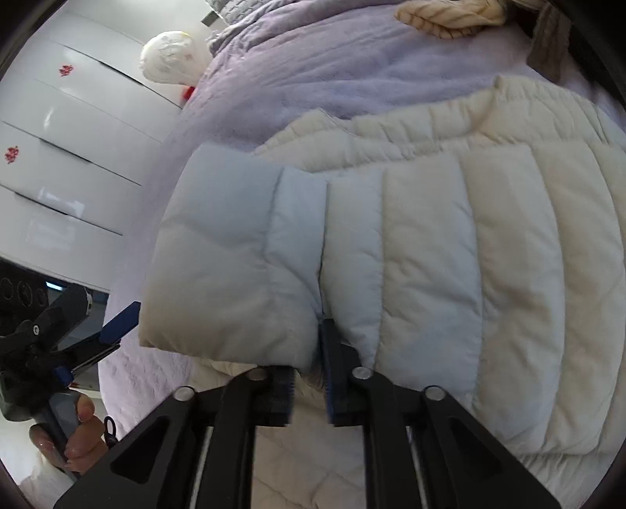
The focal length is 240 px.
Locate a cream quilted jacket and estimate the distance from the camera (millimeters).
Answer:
<449, 242>, 110 millimetres
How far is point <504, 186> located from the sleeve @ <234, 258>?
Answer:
roughly 147 millimetres
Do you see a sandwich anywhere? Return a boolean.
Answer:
false
